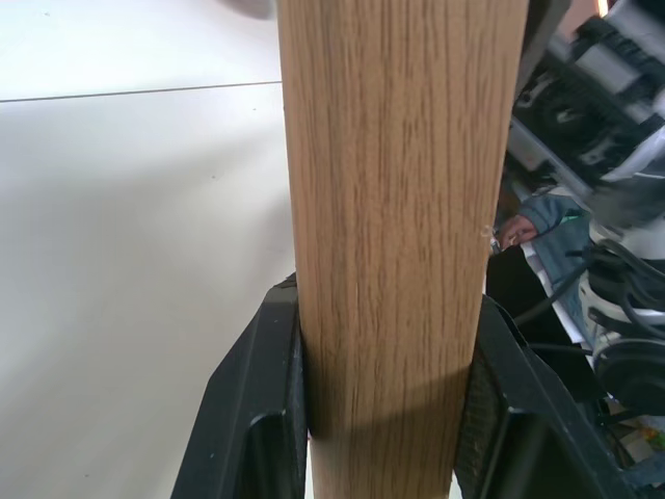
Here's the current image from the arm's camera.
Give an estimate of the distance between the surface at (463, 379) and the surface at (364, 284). 2.5 cm
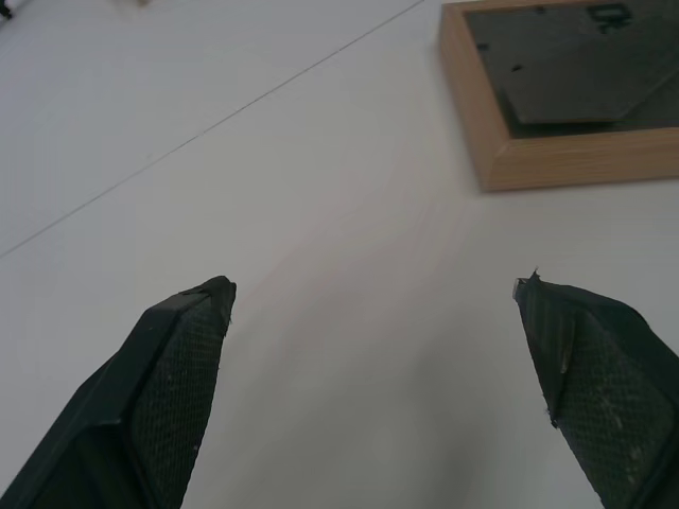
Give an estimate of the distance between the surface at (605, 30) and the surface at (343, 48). 14.4 cm
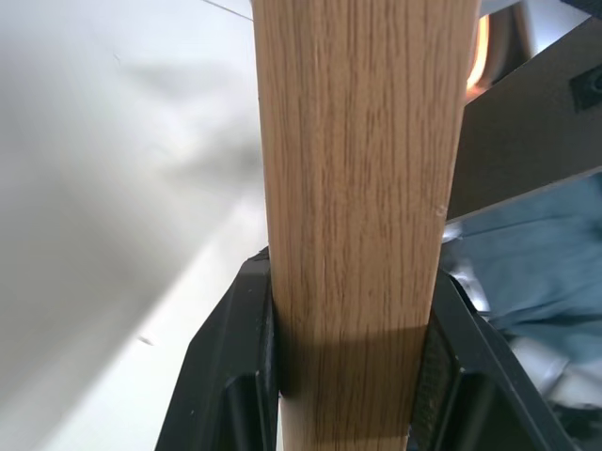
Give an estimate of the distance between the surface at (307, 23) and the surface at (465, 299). 5.6 cm
